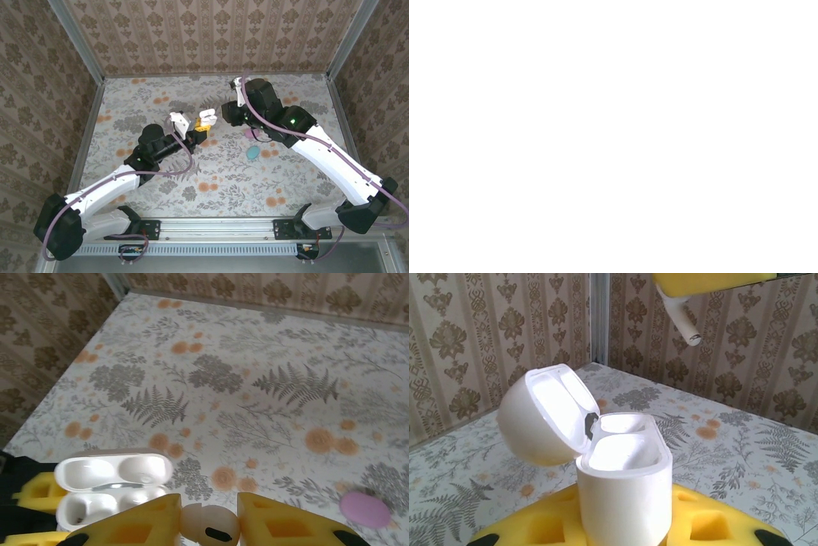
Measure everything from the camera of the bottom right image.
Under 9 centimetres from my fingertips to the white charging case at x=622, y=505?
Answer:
yes
